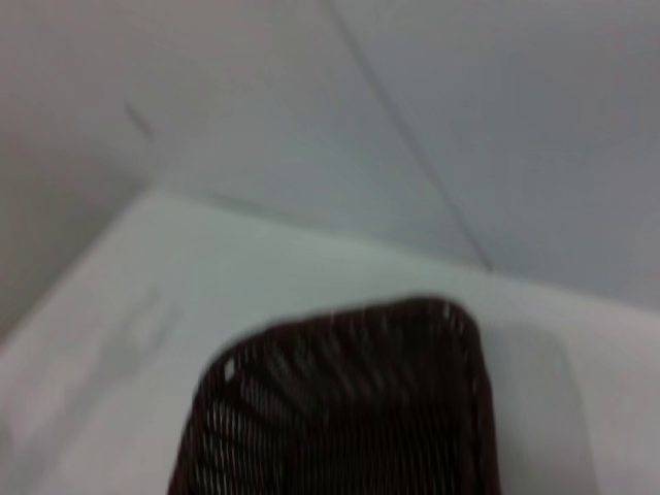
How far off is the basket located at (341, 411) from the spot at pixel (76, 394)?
approximately 350 mm
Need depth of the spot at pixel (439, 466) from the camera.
approximately 458 mm
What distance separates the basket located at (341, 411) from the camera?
approximately 525 mm
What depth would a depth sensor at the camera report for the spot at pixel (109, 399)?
approximately 674 mm
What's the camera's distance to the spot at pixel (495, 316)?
approximately 521 mm
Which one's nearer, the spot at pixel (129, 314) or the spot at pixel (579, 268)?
the spot at pixel (579, 268)
